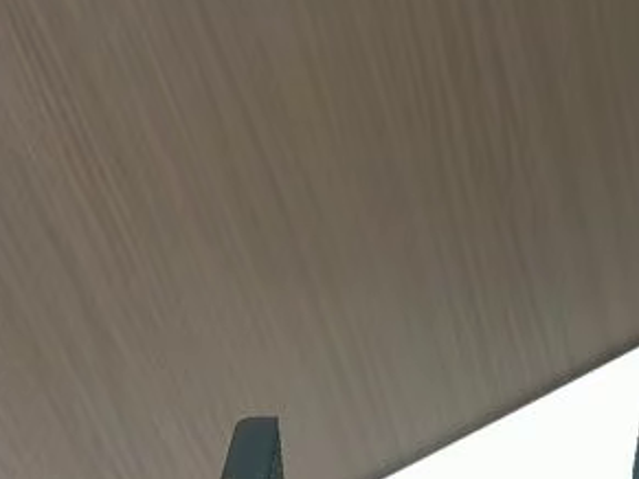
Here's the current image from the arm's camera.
pixel x=178, y=458 distance from lens: 400 mm.
depth reading for pixel x=225, y=335: 392 mm.
depth at pixel x=547, y=381: 455 mm.
pixel x=310, y=128 camera distance: 378 mm.
line length pixel x=547, y=381 to pixel x=178, y=458: 196 mm.
3D distance between pixel x=225, y=335 and pixel x=310, y=128: 99 mm.
depth order pixel x=585, y=203 vs pixel x=288, y=135 - farther: Pixel x=585, y=203.
